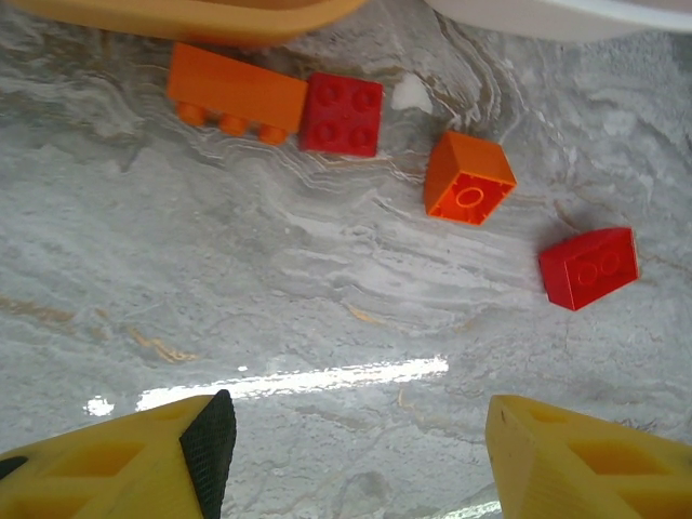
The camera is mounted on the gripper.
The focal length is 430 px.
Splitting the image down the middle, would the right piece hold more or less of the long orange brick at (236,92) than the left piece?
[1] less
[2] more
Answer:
[1] less
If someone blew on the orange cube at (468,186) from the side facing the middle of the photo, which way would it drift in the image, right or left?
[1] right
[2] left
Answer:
[1] right
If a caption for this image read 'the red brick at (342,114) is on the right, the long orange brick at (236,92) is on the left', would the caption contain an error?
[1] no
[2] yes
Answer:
[1] no
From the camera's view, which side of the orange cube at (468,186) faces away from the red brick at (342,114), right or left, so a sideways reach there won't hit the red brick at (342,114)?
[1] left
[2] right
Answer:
[2] right
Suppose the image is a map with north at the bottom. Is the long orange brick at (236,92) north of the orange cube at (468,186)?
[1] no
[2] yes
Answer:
[1] no
